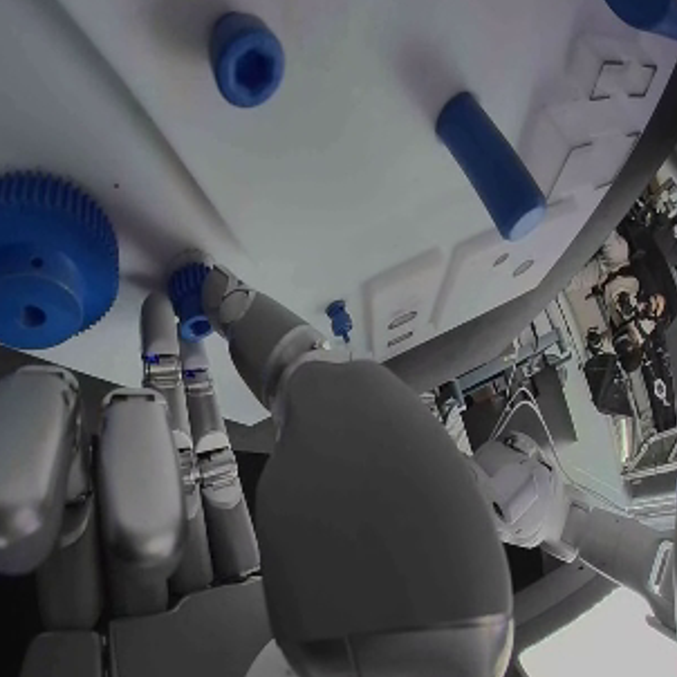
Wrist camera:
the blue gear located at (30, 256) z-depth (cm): 5
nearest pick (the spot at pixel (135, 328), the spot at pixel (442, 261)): spot at pixel (135, 328)
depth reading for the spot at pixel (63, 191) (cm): 6
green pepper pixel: No green pepper in view.
